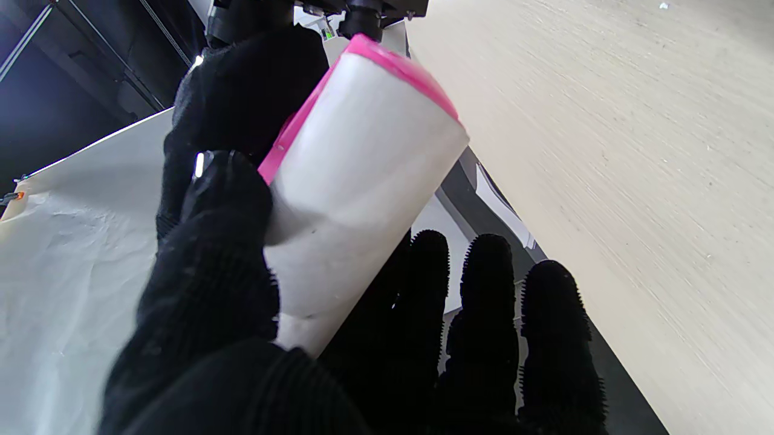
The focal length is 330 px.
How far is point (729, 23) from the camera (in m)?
0.17
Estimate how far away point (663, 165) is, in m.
0.24
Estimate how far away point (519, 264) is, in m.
0.58
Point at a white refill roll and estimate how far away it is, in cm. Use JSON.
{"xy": [380, 142], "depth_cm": 9.0}
